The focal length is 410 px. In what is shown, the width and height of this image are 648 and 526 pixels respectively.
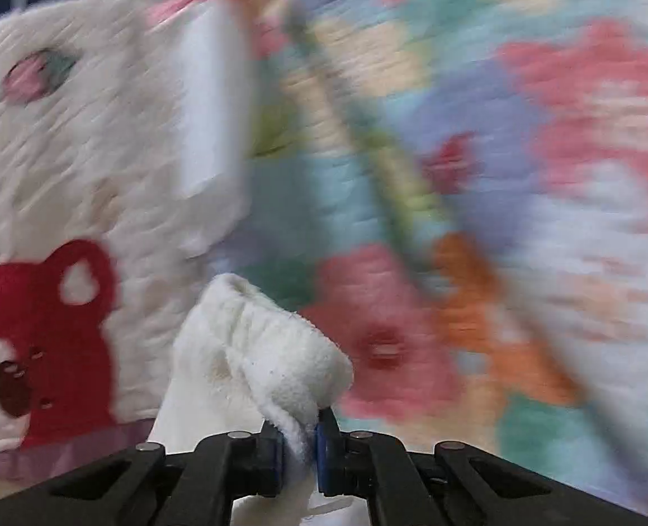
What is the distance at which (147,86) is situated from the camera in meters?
0.359

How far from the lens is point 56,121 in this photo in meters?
0.323

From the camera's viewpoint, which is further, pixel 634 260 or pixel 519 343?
pixel 519 343

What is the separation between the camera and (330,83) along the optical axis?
40.1 cm

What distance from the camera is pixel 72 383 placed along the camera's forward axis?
0.324 m

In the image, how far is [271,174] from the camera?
36.7 cm

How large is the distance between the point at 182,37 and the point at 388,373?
0.383 metres

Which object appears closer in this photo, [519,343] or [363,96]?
[519,343]

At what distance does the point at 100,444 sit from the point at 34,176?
0.882 ft

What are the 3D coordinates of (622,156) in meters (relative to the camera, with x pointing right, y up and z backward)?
(0.204, 0.081, -0.225)

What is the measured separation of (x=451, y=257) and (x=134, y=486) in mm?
312

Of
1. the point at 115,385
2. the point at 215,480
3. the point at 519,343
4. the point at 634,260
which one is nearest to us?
the point at 215,480

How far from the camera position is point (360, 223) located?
14.27 inches

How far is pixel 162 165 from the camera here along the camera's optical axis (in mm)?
370

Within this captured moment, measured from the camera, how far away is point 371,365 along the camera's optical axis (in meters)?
0.354

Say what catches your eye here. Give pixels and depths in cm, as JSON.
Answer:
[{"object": "floral quilt", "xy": [557, 187], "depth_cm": 26.3}, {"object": "red bear", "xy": [26, 338], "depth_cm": 30.2}]

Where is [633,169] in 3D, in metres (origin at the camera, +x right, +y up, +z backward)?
(0.209, 0.071, -0.218)

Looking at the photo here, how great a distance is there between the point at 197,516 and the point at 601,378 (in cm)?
27.7
